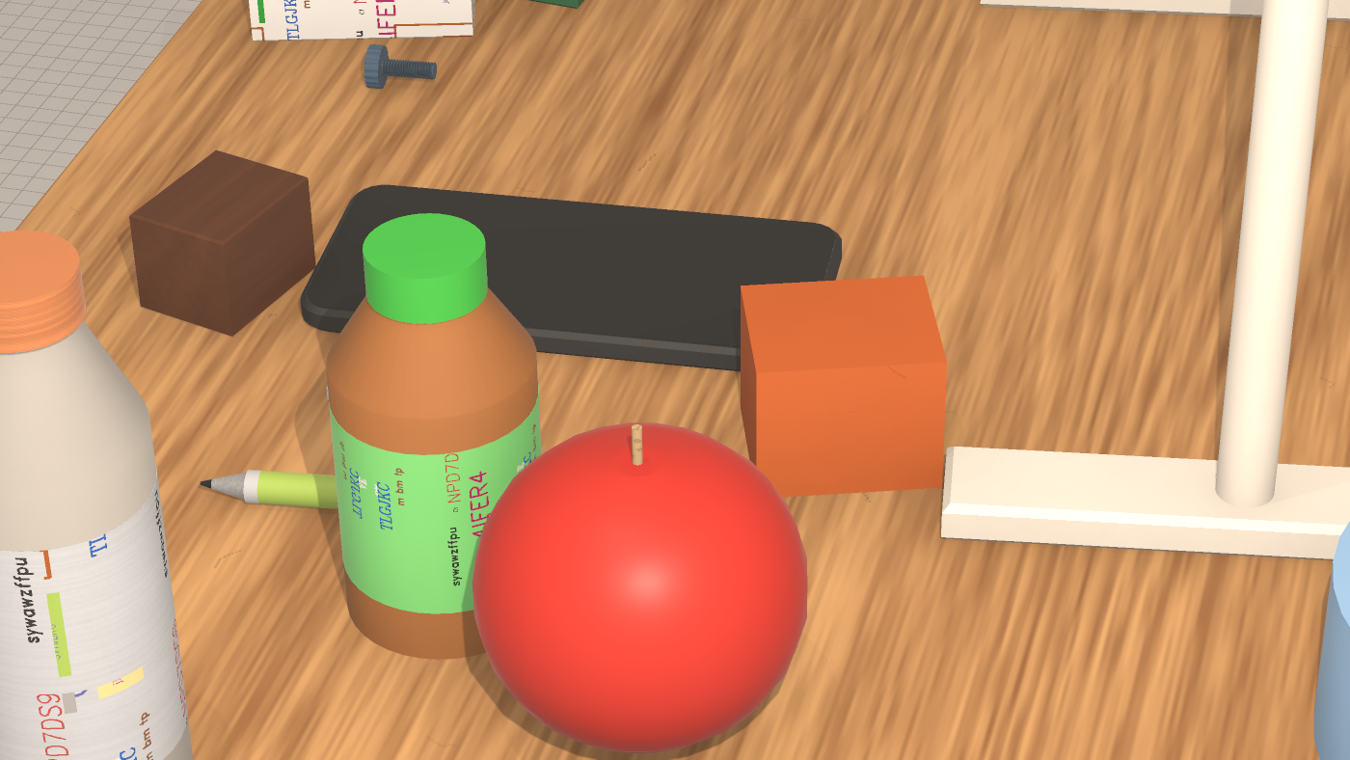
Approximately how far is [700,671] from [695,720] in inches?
0.64

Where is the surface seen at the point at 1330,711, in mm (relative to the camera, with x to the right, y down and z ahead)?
(158, 80, 797)

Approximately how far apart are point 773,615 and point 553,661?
54mm

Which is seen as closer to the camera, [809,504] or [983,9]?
[809,504]

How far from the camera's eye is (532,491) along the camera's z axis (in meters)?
0.79

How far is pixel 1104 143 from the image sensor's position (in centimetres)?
105.5

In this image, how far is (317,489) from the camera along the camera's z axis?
89.5 cm

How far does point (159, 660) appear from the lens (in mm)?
779

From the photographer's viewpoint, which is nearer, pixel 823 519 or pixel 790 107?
pixel 823 519

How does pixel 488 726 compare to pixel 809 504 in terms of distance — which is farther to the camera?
pixel 809 504

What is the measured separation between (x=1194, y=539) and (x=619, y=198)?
242mm

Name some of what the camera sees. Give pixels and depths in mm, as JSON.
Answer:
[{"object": "phone", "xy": [594, 270], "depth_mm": 982}, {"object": "bottle", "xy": [425, 431], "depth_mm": 806}]

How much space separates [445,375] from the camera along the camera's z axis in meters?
0.80

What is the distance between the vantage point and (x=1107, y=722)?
2.698 ft

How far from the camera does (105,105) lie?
2.36 m

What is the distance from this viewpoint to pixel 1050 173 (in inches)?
40.97

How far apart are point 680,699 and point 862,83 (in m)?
0.36

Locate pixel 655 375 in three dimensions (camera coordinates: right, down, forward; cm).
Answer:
(-0.6, -0.1, 95.1)
